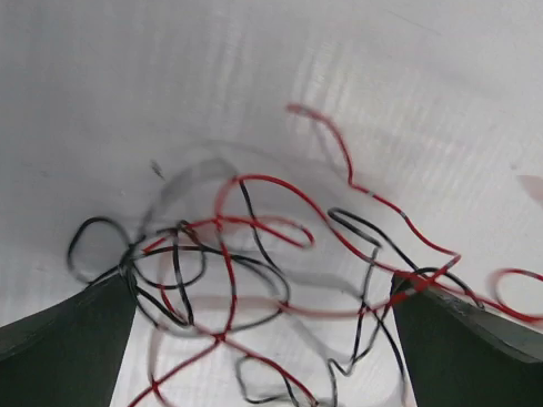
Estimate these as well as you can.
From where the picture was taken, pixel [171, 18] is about 12 cm away.
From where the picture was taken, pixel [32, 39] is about 11 cm away.
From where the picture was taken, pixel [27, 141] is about 12 cm away.
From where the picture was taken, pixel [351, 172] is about 15 cm away.
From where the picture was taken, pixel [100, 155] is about 13 cm away.
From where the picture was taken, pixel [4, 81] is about 11 cm away.
